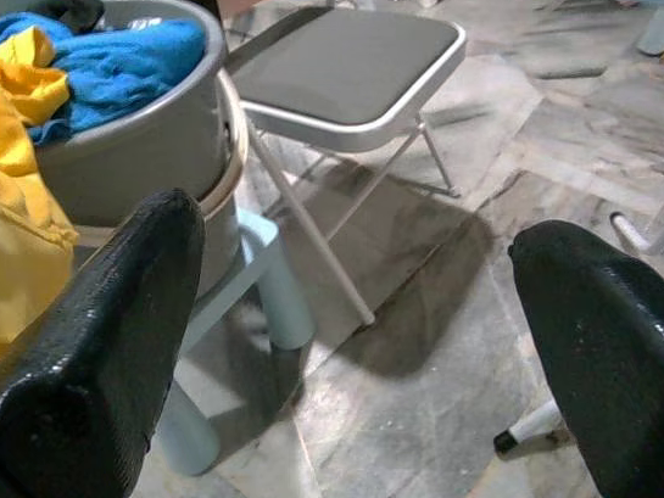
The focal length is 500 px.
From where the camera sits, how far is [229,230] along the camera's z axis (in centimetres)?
64.3

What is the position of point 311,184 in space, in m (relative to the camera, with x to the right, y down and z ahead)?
(-0.053, -0.162, 1.216)

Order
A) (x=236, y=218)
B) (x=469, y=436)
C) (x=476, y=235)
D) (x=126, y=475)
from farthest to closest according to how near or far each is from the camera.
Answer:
(x=476, y=235)
(x=469, y=436)
(x=236, y=218)
(x=126, y=475)

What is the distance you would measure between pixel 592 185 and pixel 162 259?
1.272m

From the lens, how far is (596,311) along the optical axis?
7.5 centimetres

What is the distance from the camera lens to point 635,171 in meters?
1.188

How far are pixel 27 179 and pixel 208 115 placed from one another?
0.664 ft

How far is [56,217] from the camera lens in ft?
1.110

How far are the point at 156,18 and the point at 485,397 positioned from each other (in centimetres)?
77.3

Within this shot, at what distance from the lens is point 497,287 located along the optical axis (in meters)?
0.997

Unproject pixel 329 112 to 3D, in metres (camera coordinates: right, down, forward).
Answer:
(-0.004, -0.202, 0.714)

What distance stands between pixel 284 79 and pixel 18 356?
794mm

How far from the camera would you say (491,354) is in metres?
0.905

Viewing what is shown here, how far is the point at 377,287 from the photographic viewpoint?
101.7 cm

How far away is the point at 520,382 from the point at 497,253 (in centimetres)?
29.0

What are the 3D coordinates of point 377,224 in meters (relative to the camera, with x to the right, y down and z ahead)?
(0.102, -0.058, 1.134)

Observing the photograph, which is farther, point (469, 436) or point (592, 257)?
point (469, 436)

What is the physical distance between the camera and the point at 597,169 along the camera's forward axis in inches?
47.12

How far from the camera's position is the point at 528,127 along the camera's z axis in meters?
1.326

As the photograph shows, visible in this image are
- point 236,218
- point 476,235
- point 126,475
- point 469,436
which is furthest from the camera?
point 476,235

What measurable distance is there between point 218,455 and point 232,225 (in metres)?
0.419

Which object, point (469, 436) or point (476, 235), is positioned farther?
point (476, 235)
